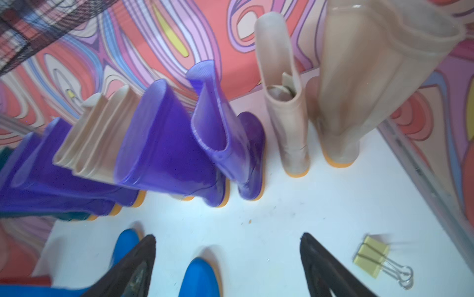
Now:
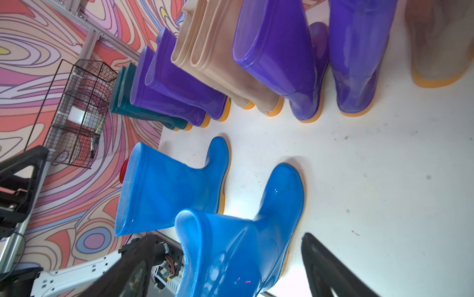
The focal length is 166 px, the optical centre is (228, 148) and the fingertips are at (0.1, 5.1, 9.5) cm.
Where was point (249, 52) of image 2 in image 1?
[129, 175]
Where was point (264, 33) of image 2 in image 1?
[145, 157]
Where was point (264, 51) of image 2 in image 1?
[147, 170]
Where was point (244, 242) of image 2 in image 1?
out of view
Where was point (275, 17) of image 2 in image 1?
[160, 139]
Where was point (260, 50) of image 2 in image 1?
[142, 170]
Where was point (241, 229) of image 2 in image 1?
out of view
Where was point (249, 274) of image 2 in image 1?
out of view
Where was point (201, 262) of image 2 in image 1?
out of view
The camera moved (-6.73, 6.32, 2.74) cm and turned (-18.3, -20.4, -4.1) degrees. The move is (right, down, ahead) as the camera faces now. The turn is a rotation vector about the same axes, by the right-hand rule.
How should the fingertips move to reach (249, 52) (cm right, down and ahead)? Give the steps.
Match in image 1: (129, 175)
Lens distortion: small, but non-square pixels can throw off triangulation
Depth by eye ≈ 20.5 cm
Right of the camera ≈ 2.6 cm
Down from the camera ≈ -11.0 cm
From the fingertips = (right, down, depth) - fingertips = (2.6, -11.0, 20.5) - (0.1, 5.1, 9.5) = (2.5, -16.1, 11.0) cm
Between the fingers? no
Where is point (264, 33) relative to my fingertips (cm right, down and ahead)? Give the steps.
Match in image 1: (145, 157)
Lens distortion: small, but non-square pixels can throw off triangulation
Depth by eye ≈ 20.6 cm
Right of the camera ≈ 4.4 cm
Down from the camera ≈ -13.2 cm
From the fingertips = (right, down, depth) - fingertips = (4.4, -13.2, 20.6) - (0.1, 5.1, 9.5) = (4.3, -18.3, 11.1) cm
Between the fingers? no
